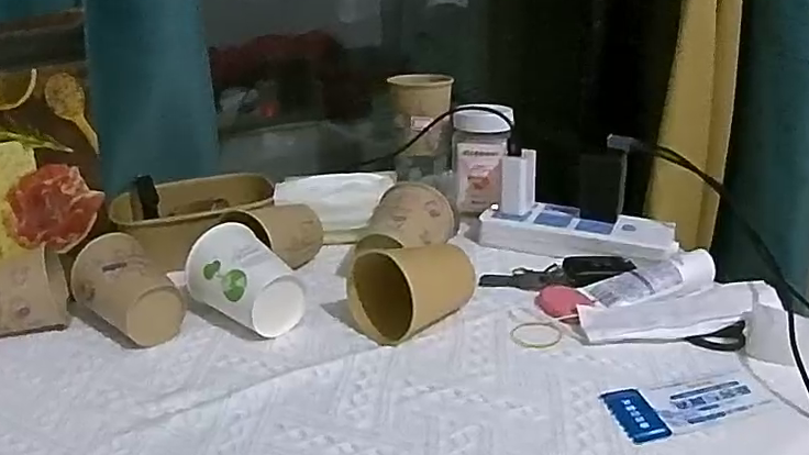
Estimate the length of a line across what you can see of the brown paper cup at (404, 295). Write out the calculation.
Real size ≈ 9.9 cm
Opposite edges: (348, 301), (475, 288)
Size in the image = √((475 − 348)² + (301 − 288)²) = 128 px
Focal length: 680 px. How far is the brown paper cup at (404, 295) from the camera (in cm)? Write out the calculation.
Distance from the camera = focal length × real size / size in the image = 680 × 9.9 / 128 = 52.6 cm
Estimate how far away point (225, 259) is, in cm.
51.8
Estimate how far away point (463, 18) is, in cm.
133.0
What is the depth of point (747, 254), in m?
0.96
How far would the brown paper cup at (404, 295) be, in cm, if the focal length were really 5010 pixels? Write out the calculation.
Distance from the camera = focal length × real size / size in the image = 5010 × 9.9 / 128 = 387.5 cm
